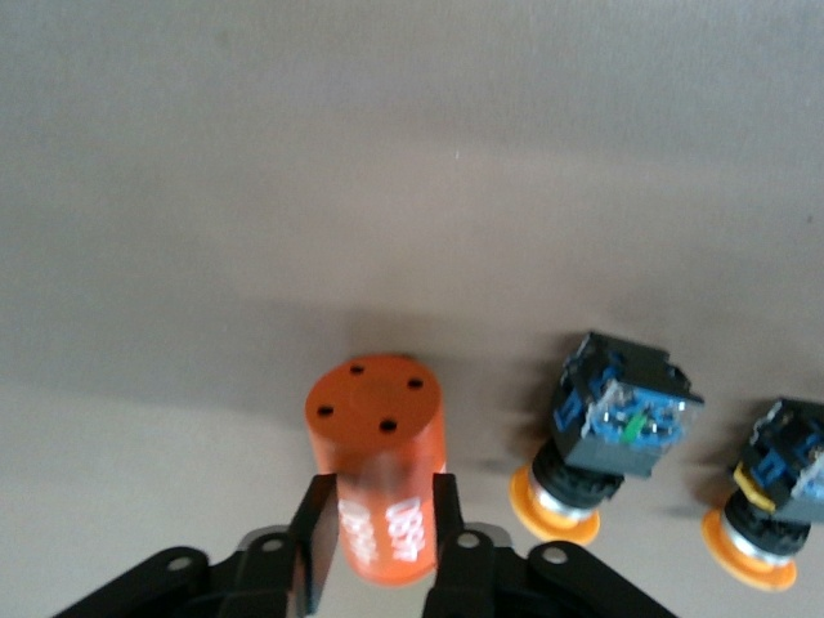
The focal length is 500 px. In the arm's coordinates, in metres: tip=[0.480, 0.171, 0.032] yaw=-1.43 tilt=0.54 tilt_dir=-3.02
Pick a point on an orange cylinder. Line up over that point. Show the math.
Orange cylinder: pixel (375, 413)
Spot straight below the gripper: (384, 503)
Gap right in the picture ≈ -0.002 m
Gap up in the picture ≈ 0.031 m
Picture right, in the arm's axes = (cos(yaw), sin(yaw)) = (cos(-1.43), sin(-1.43)) = (0.140, -0.990)
Picture up, in the arm's axes = (-sin(yaw), cos(yaw)) = (0.990, 0.140)
Move = gap right × picture right + gap up × picture up = -0.002 × (0.140, -0.990) + 0.031 × (0.990, 0.140) = (0.030, 0.006) m
New position = tip + move = (0.480, 0.171) + (0.030, 0.006) = (0.510, 0.177) m
Length of the move = √(0.030² + 0.006²) = 0.031 m
Lined up before the move (within 0.02 m)? 0.031 ≥ 0.02, so no
